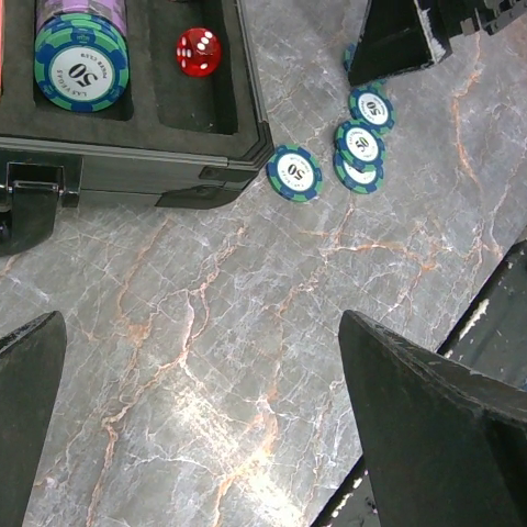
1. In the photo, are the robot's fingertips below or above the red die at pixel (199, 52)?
In the photo, the robot's fingertips are below the red die at pixel (199, 52).
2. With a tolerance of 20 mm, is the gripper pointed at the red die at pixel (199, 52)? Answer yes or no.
Yes
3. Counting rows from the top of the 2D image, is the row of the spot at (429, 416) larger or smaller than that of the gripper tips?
The row number is larger for the spot at (429, 416).
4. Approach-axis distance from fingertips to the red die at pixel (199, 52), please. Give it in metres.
0.156 m more.
